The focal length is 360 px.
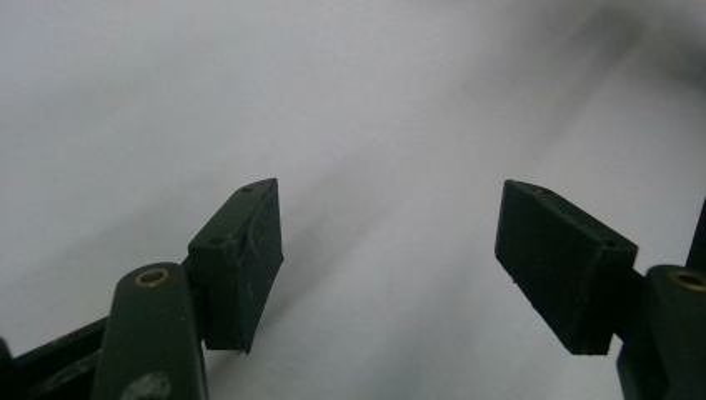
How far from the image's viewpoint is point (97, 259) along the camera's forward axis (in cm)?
11.9

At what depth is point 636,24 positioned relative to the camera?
28.7 centimetres

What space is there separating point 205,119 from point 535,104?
0.184 m

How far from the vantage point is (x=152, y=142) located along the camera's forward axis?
0.452 feet

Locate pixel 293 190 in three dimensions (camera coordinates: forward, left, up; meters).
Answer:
(0.149, 0.024, 0.004)

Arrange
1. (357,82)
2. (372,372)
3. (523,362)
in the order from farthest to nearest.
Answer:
1. (357,82)
2. (523,362)
3. (372,372)

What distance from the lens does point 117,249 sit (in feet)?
0.399

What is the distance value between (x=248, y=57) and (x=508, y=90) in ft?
0.481

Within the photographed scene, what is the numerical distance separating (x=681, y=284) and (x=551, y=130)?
0.166 metres

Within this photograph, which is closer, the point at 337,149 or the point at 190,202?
the point at 190,202

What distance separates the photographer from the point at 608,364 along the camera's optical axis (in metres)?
0.167

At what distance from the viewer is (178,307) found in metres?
0.061

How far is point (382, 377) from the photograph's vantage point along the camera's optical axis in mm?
133

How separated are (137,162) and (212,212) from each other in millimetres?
33

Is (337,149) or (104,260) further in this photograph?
(337,149)

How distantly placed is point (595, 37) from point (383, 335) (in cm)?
26.7

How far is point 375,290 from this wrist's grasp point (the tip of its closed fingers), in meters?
0.047

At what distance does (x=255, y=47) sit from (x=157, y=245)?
0.327ft

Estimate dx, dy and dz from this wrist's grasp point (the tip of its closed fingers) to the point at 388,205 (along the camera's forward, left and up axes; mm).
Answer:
(48, -6, 0)

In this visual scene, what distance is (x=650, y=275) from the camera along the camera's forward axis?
6.8 centimetres

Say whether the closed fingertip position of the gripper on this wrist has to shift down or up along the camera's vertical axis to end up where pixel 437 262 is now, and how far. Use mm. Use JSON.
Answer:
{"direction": "down", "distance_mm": 25}

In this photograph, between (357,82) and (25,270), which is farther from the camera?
(357,82)

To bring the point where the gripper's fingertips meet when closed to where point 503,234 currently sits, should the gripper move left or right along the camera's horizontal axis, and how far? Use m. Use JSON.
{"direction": "right", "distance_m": 0.036}

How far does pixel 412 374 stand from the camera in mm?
137

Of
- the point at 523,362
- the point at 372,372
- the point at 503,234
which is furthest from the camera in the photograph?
the point at 523,362

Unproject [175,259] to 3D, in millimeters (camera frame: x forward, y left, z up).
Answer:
(126, 62, -21)

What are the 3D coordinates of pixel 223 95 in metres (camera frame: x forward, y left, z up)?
(0.154, 0.055, 0.045)
